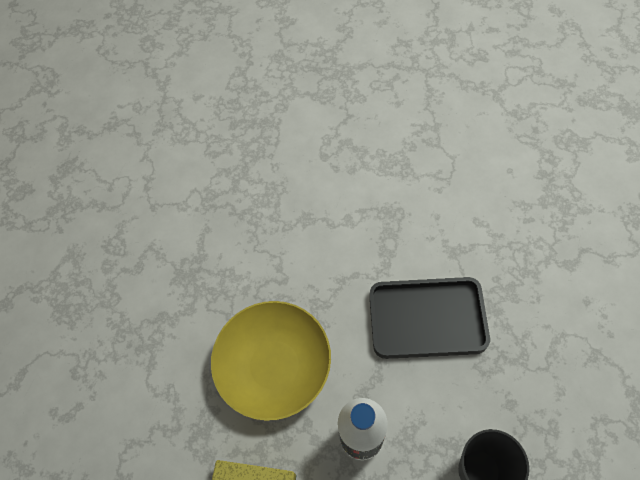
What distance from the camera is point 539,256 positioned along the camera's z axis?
990 millimetres

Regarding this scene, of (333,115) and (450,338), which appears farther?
(333,115)

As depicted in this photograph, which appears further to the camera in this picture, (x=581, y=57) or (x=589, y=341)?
(x=581, y=57)

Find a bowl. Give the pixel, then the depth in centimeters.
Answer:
(271, 360), 93.2 centimeters

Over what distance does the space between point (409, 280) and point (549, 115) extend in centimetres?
44.9

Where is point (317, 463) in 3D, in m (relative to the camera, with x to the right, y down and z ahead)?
(-0.004, 0.330, 0.864)

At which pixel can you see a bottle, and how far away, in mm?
[362,428], 699 mm

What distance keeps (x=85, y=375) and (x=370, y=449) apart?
1.588 feet

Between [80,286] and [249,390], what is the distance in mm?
357

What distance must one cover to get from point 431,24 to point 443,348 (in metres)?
0.707

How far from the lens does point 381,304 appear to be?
964 millimetres

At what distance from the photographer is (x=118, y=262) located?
40.49 inches

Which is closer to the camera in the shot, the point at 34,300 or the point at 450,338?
the point at 450,338

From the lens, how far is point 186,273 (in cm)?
101.2

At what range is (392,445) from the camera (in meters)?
0.869

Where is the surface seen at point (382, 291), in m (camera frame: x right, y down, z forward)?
(0.104, 0.086, 0.974)

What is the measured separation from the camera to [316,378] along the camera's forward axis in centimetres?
89.7

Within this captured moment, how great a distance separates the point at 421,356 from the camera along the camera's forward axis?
922 mm

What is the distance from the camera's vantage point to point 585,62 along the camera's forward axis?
3.834 feet
